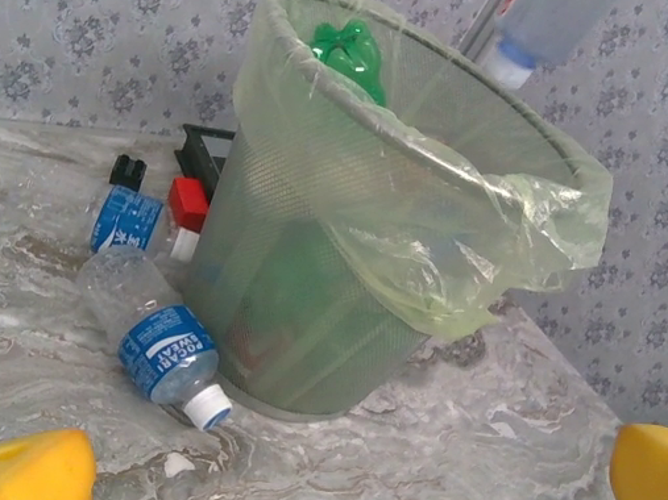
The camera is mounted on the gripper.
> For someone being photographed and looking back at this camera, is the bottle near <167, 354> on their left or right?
Right.
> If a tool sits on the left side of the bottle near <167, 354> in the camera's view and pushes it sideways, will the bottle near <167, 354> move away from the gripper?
No.
